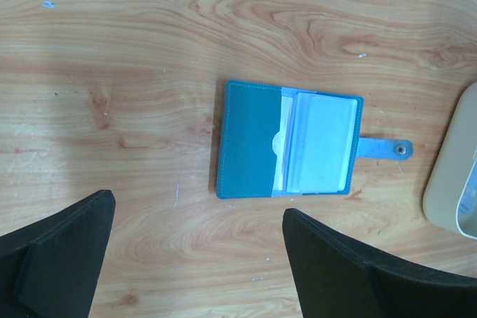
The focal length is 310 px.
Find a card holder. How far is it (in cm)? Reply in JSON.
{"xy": [250, 137], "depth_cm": 27.1}
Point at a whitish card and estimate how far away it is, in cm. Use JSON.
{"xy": [278, 144], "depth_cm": 28.6}
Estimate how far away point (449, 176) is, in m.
0.346
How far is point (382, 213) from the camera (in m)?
0.359
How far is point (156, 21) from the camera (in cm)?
24.0
